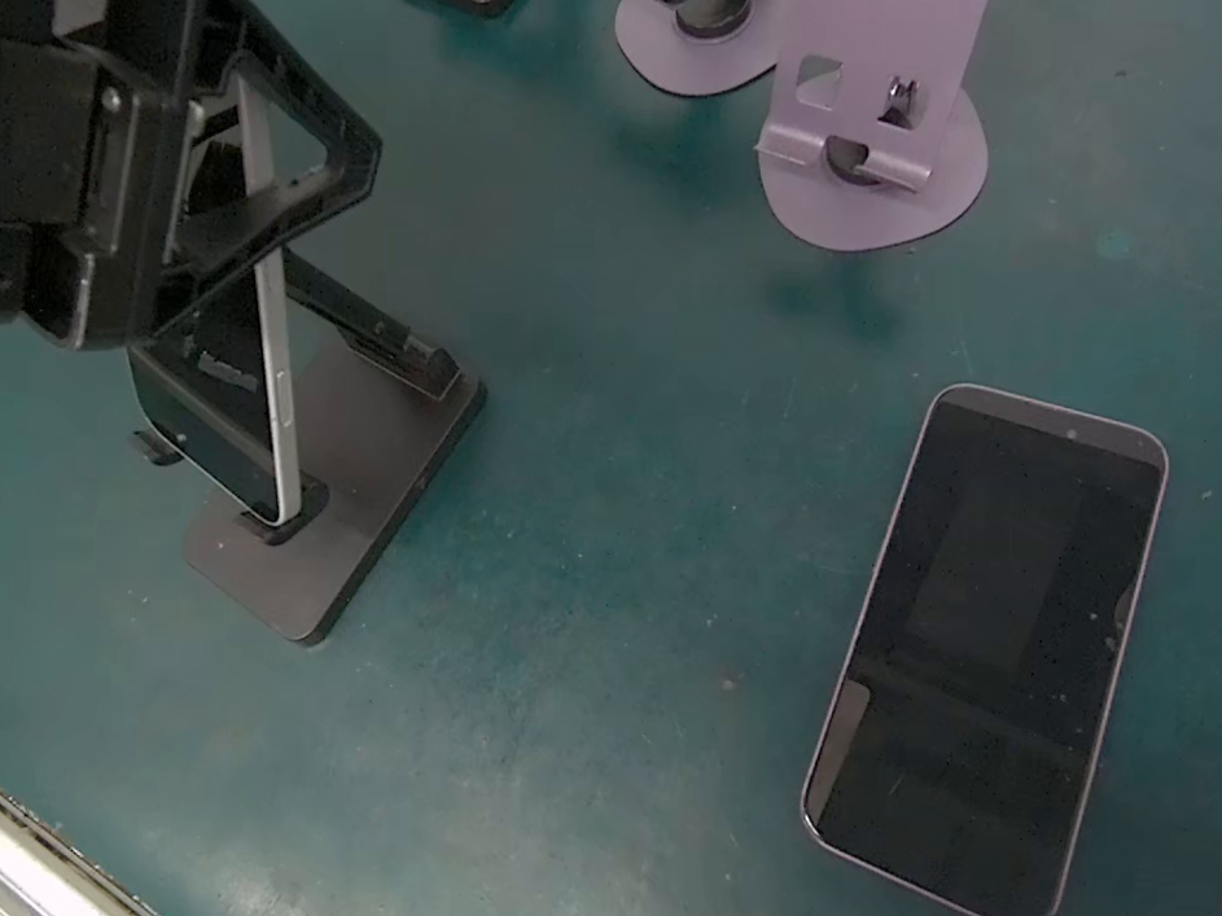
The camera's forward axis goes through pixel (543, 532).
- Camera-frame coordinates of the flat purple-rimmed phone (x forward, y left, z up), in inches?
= [10.2, -4.6, -1.5]
